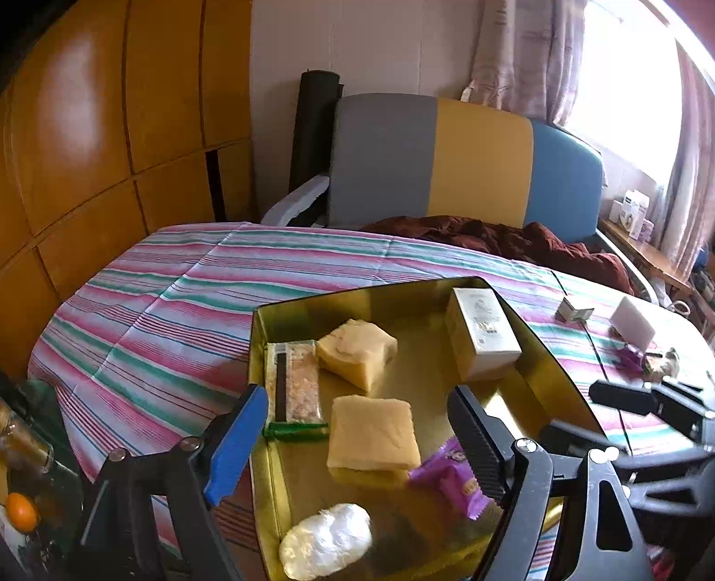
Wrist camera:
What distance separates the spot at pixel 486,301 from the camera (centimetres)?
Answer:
28.5 centimetres
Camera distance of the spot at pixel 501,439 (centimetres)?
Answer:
7.1 centimetres
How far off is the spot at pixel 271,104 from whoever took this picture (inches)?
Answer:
43.7 inches
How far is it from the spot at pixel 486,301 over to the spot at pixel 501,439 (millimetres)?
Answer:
238 millimetres
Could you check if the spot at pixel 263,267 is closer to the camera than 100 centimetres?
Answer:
Yes
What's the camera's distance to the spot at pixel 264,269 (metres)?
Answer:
0.434 metres
